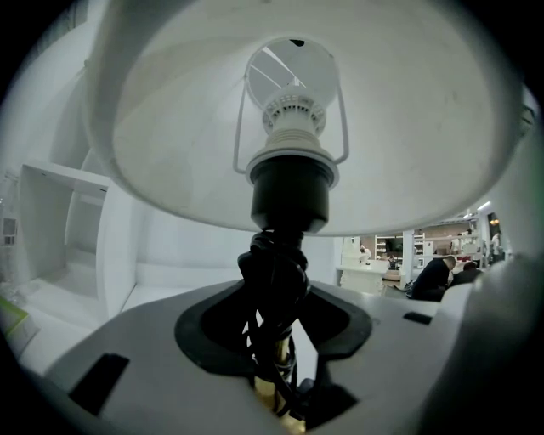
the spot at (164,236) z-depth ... 341 millimeters
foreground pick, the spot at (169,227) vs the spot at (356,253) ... The spot at (169,227)
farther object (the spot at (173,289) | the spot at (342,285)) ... The spot at (342,285)
